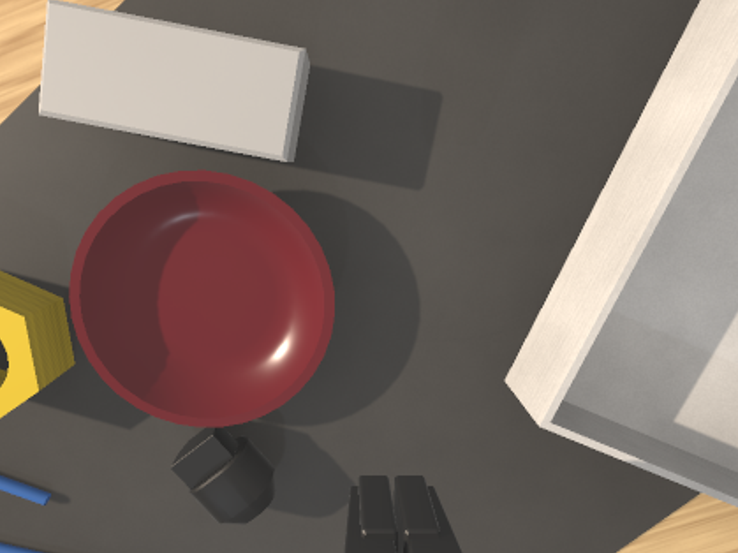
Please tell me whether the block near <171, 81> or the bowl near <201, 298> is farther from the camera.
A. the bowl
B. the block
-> A.
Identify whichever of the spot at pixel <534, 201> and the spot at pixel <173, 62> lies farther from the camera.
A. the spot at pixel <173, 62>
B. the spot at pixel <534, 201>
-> B.
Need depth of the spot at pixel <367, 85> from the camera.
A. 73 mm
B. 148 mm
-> B.
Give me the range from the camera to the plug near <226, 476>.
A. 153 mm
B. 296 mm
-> A.
